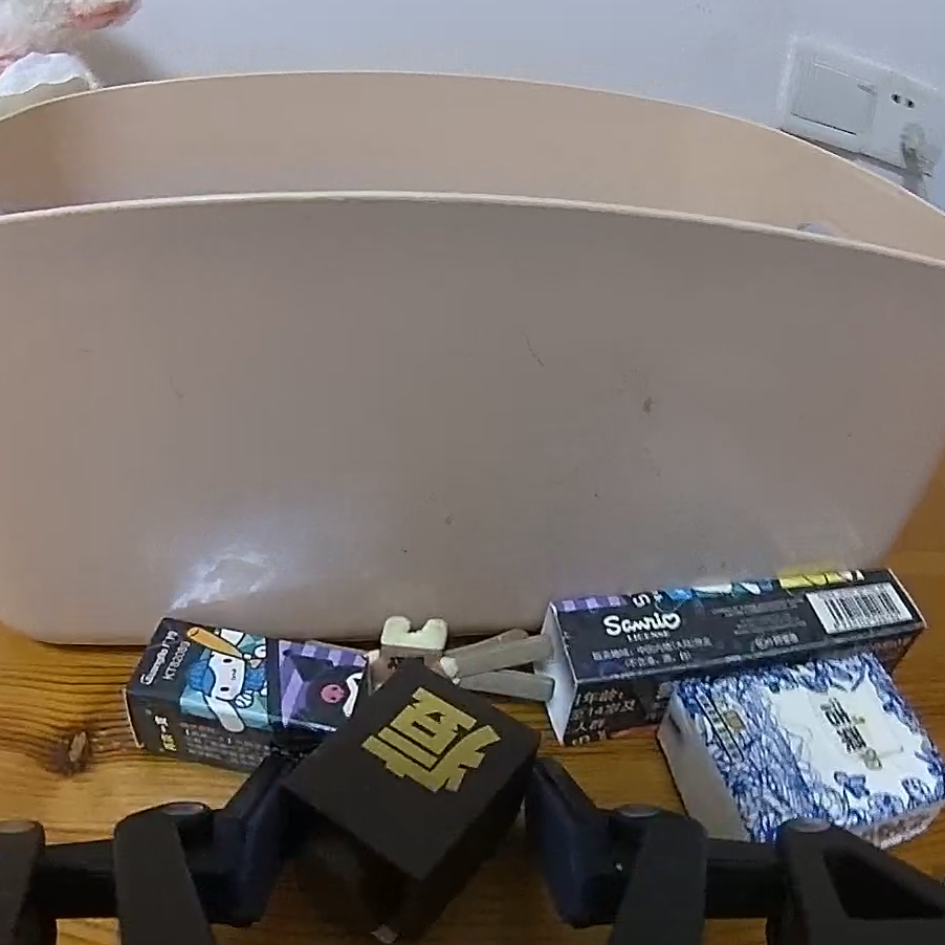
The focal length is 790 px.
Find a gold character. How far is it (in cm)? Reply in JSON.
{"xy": [427, 744], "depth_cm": 13.8}
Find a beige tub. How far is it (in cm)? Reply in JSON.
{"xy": [413, 397], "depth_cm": 13.7}
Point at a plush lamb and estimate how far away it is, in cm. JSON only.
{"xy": [15, 20], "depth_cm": 33.7}
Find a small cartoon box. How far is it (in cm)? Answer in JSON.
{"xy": [245, 696], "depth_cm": 16.0}
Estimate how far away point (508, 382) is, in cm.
13.6
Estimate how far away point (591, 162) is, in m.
0.289
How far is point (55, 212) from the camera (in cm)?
10.3
